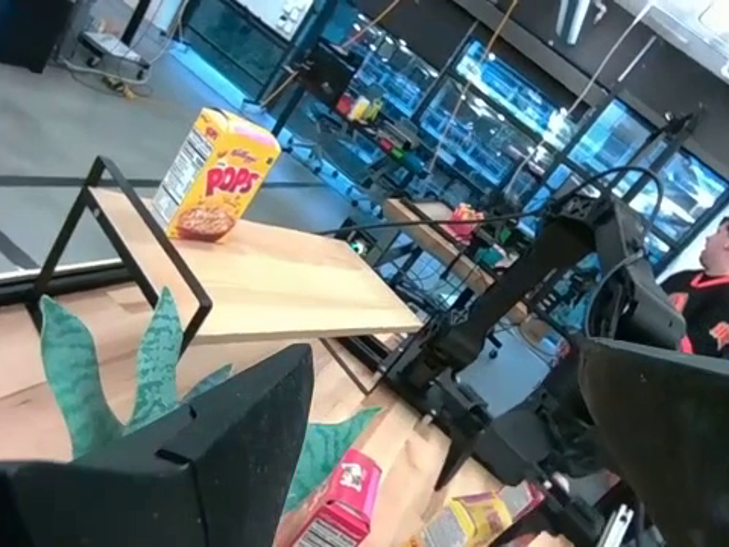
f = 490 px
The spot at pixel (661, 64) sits 3.17 meters from the camera.
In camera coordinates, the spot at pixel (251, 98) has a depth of 3.55 meters.
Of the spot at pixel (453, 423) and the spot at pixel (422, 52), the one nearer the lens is the spot at pixel (453, 423).
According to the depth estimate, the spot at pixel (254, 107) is 3.56 meters from the camera.
